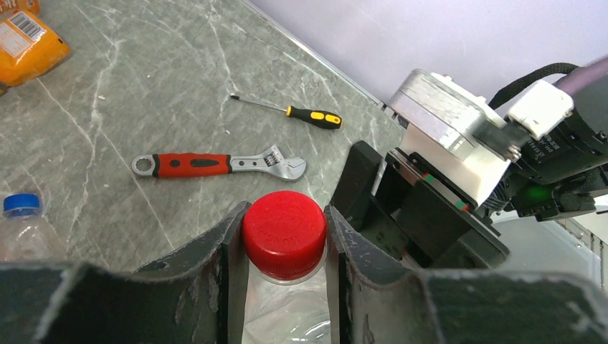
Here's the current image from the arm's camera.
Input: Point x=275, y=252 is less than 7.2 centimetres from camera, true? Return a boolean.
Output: false
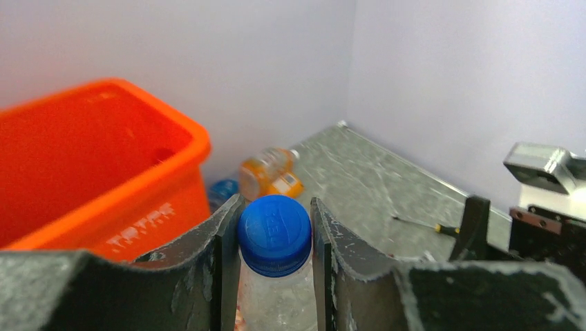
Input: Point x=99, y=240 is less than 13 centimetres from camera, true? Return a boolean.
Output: false
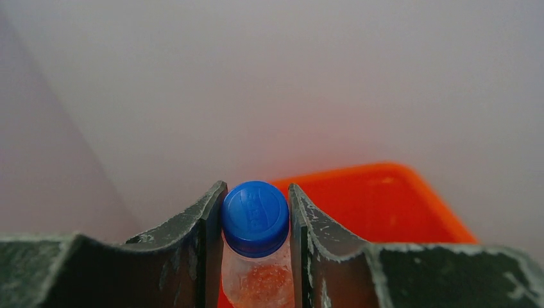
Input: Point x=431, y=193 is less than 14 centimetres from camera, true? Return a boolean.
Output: false
